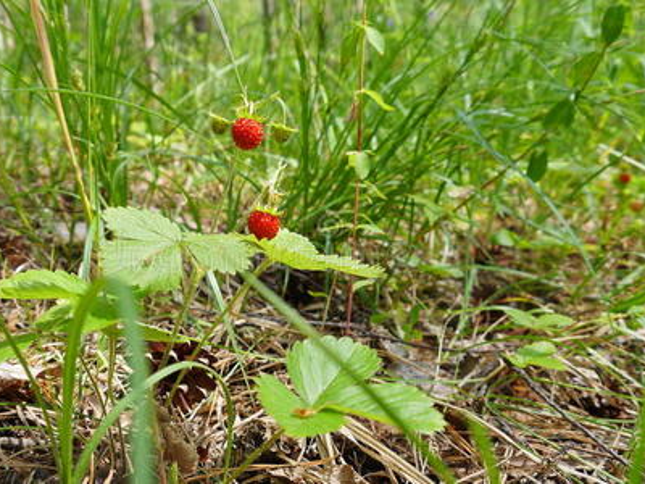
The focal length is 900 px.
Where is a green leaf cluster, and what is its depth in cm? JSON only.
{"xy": [174, 246], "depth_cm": 34.5}
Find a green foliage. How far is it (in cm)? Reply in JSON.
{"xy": [339, 391], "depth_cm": 33.5}
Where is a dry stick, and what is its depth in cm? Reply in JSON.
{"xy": [566, 415], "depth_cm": 44.6}
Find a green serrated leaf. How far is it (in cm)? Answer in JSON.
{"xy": [310, 255], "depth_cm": 35.3}
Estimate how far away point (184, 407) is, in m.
0.432
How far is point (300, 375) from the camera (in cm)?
34.9
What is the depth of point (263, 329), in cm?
49.9
